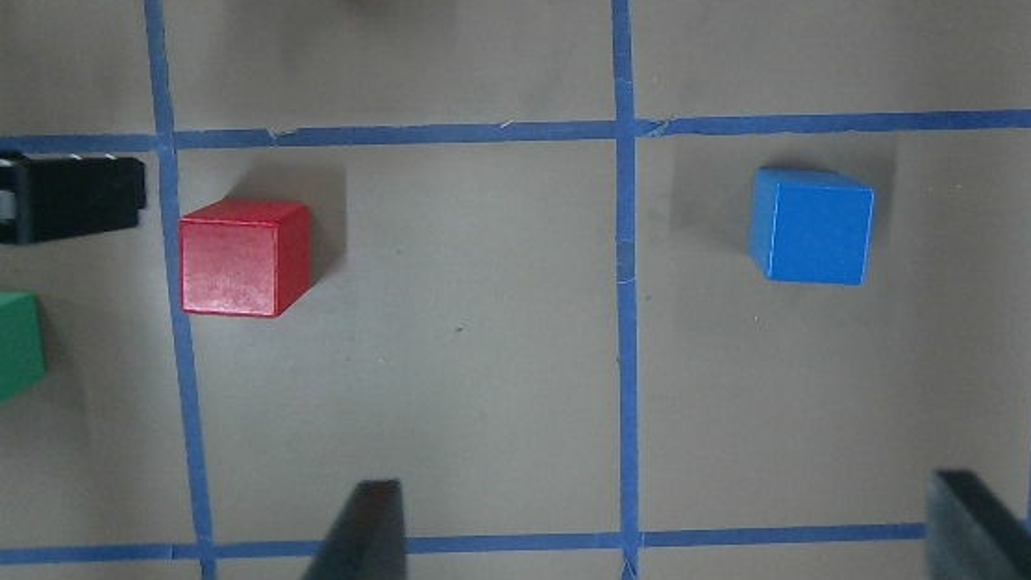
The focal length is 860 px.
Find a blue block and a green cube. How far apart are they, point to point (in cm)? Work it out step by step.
Blue block: at (811, 215), depth ≈ 42.2 cm
Green cube: at (23, 358), depth ≈ 45.8 cm
Offset across the image ≈ 42.3 cm
Depth offset = 45.8 - 42.2 = 3.6 cm
Total distance = √(offset across the image² + depth offset²) = √(42.3² + 3.6²) = 42.5 cm
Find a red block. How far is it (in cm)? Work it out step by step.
Position in the image: (245, 249)
Edge pixels: (182, 258), (310, 258)
Size in pixels = 310 - 182 = 128 px
Actual size ≈ 6.4 cm
Depth = focal length × actual size / size in pixels = 860 × 6.4 / 128 = 43.0 cm
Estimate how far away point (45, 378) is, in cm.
47.7
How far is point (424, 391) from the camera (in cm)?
48.3
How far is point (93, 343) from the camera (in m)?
0.475
